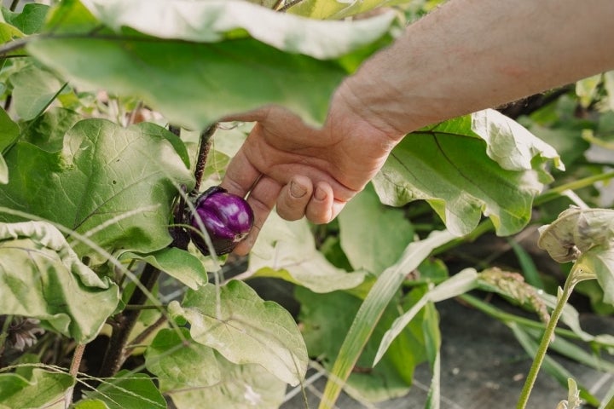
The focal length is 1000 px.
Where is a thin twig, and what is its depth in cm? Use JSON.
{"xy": [203, 154], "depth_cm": 69.1}
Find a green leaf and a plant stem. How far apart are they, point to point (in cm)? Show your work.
Green leaf: at (469, 171), depth: about 81.7 cm
Plant stem: at (126, 325), depth: about 74.1 cm
Difference in the image plane: about 28.9 cm
Depth difference = 81.7 - 74.1 = 7.6 cm
Total distance = sqrt(difference in the image plane^2 + depth difference^2) = sqrt(28.9^2 + 7.6^2) = 29.9 cm
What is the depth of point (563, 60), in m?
0.63
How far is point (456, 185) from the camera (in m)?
0.81
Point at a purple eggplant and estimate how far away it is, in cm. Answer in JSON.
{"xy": [220, 220], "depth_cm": 67.0}
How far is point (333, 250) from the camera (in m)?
1.07
